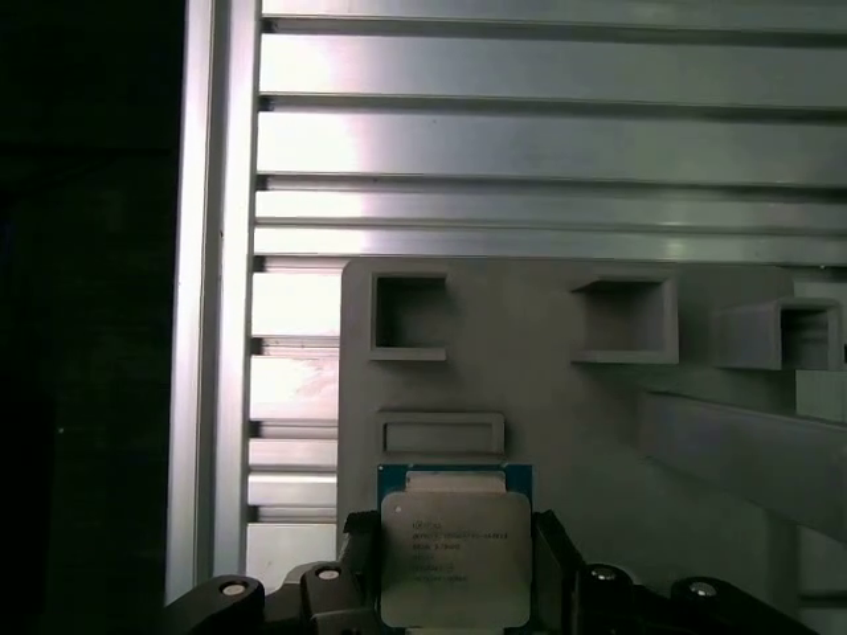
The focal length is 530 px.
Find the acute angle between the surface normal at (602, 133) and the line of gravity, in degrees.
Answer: 0
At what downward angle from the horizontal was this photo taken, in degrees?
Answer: 87
